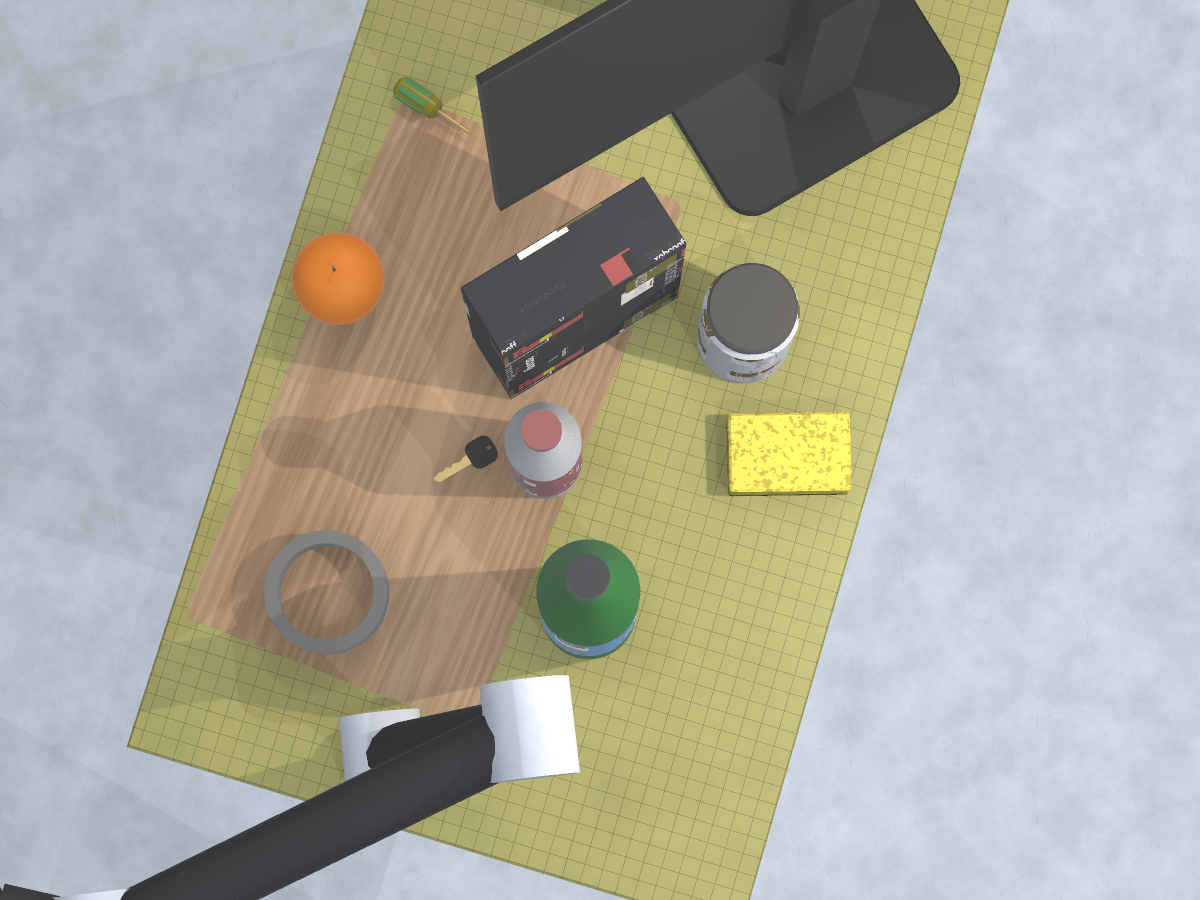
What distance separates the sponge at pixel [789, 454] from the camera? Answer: It's 2.14 m away.
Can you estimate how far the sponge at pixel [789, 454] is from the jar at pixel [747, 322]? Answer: Around 0.14 m, point to point.
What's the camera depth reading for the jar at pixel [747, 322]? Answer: Approximately 2.05 m.
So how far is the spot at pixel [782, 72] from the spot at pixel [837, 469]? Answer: Around 0.33 m.
